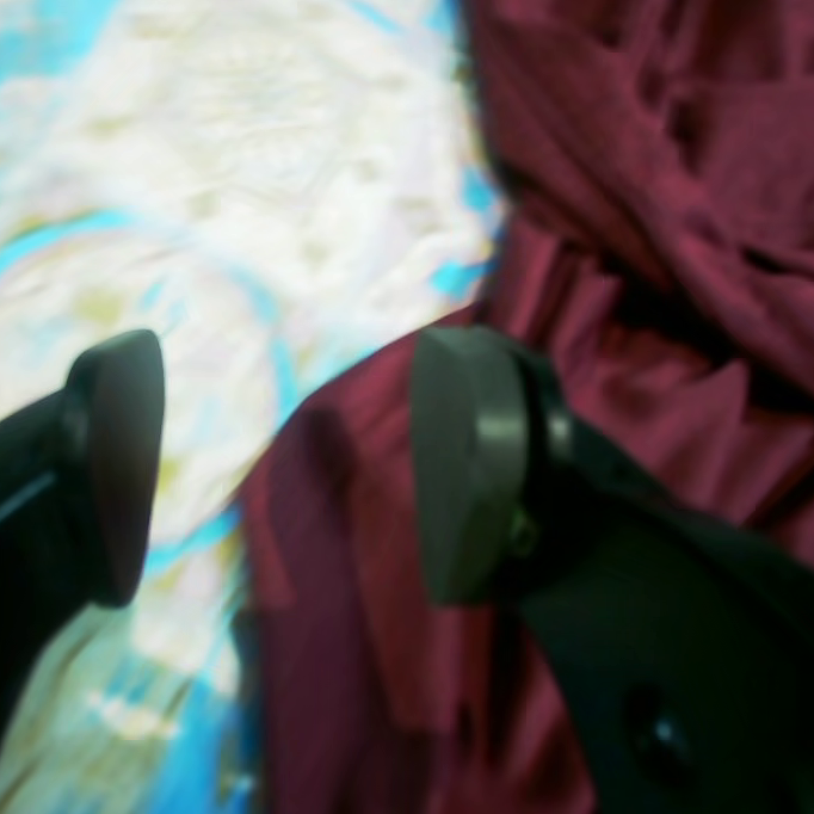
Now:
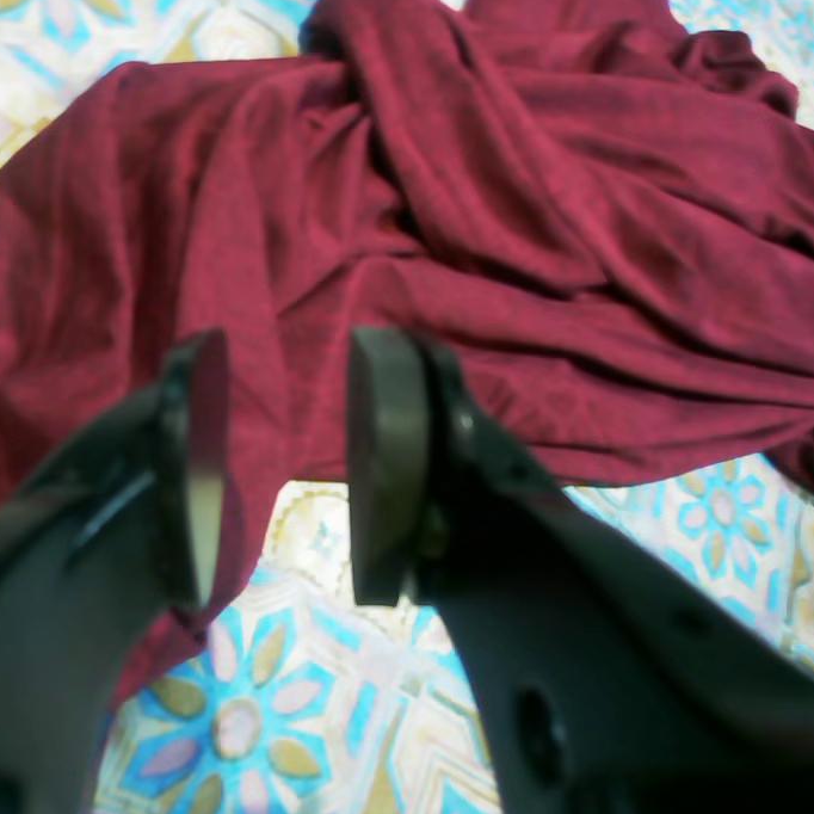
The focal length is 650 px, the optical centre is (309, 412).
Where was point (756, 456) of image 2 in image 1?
hidden
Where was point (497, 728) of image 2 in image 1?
on the gripper
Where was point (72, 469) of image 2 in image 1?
on the gripper
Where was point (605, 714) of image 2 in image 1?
on the gripper
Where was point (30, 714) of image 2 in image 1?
on the gripper
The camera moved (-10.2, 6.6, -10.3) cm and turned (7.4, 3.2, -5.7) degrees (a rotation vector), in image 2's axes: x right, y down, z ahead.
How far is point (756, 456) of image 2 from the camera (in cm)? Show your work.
In image 1: hidden, so can't triangulate
Estimated depth ≈ 30.5 cm
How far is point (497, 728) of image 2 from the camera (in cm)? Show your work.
In image 1: it moves with the camera, so can't triangulate
Estimated depth ≈ 8.3 cm
